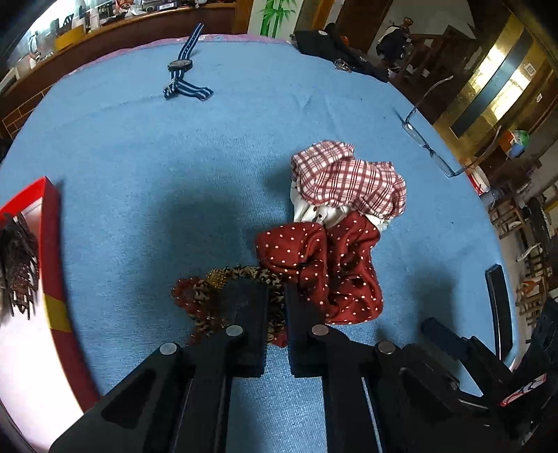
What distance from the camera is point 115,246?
13.0cm

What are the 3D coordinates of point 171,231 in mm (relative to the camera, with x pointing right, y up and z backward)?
(-78, 1, -146)

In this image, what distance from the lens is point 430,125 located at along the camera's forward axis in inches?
13.84

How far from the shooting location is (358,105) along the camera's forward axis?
288 millimetres

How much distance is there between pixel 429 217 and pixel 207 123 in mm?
278

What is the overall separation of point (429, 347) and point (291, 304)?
16.7cm

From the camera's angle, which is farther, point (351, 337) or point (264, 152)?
point (264, 152)

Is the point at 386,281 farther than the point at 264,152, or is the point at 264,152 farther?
the point at 264,152

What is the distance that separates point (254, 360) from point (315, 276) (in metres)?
0.061

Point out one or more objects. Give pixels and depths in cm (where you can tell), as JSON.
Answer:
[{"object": "blue cloth", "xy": [174, 174], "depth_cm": 16.5}, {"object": "red dotted scrunchie", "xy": [324, 265], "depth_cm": 12.2}, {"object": "leopard-print band", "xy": [244, 274]}, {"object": "tray", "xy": [52, 272]}]

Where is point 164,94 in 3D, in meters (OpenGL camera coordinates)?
(-0.145, 0.178, -0.205)

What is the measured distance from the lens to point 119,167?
6.15 inches

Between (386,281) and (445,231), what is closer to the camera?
(386,281)

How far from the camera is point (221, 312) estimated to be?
0.400ft

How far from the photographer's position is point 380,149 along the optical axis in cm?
24.4

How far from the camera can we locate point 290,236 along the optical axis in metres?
0.132

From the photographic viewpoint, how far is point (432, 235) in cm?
20.3

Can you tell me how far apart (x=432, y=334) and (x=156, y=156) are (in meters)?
0.306
